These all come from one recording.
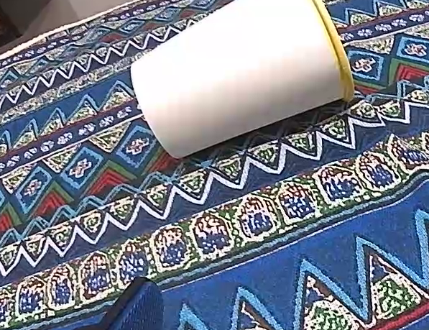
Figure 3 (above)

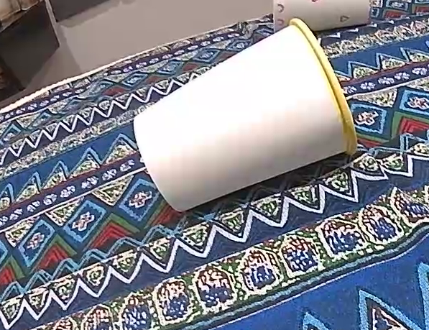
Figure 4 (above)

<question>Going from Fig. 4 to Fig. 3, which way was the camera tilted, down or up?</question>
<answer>Down</answer>
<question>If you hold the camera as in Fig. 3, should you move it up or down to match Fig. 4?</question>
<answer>Up</answer>
